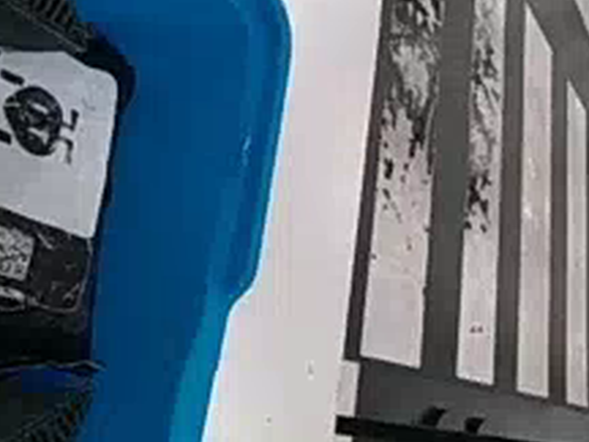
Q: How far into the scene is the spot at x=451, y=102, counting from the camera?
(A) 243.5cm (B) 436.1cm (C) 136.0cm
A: A
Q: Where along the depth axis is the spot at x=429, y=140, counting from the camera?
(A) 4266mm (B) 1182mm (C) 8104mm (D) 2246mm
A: D
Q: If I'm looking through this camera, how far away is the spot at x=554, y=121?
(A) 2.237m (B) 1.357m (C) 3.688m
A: C
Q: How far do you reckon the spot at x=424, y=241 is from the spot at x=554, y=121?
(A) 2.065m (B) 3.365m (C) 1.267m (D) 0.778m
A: A
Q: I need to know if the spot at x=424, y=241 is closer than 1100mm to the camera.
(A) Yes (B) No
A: B
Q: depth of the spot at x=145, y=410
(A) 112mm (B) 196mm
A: B
